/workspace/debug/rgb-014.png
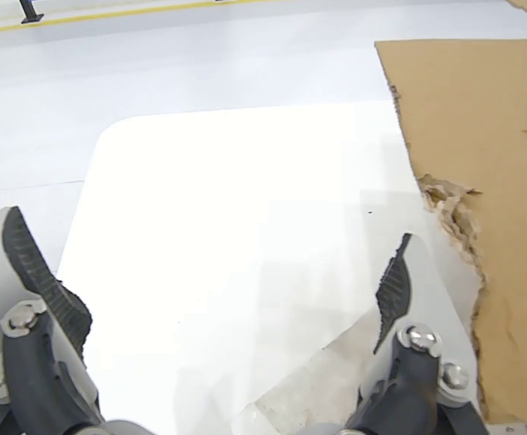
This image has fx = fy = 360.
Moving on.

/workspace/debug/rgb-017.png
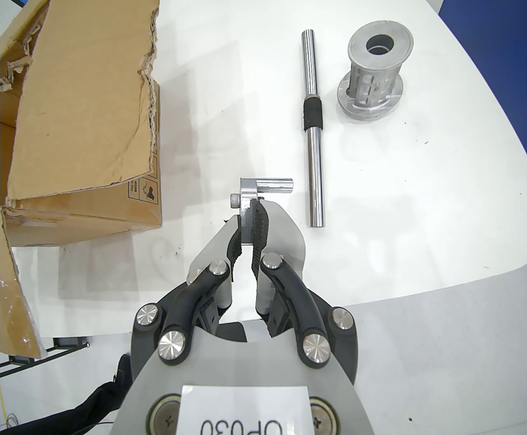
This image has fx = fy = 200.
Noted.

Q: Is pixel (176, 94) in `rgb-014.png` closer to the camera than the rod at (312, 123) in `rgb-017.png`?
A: no
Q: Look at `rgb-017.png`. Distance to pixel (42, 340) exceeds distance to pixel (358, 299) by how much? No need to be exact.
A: 104 cm
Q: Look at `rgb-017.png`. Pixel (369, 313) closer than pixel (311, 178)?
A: no
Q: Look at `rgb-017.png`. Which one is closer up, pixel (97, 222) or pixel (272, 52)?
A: pixel (97, 222)
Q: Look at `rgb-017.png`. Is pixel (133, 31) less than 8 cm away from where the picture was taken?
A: no
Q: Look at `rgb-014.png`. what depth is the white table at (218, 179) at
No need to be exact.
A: 38 cm
